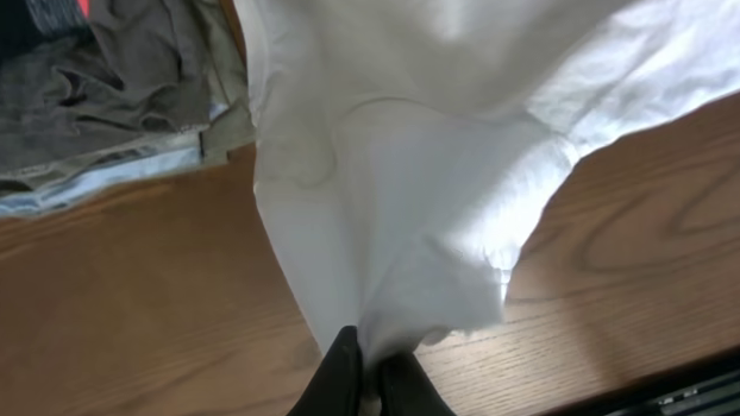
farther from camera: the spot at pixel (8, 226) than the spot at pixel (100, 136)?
yep
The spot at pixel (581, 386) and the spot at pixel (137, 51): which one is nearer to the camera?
spot at pixel (137, 51)
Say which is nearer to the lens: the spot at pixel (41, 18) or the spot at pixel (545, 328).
spot at pixel (41, 18)
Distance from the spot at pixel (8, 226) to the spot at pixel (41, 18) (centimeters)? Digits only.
22.7
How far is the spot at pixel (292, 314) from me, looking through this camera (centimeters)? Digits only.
40.1
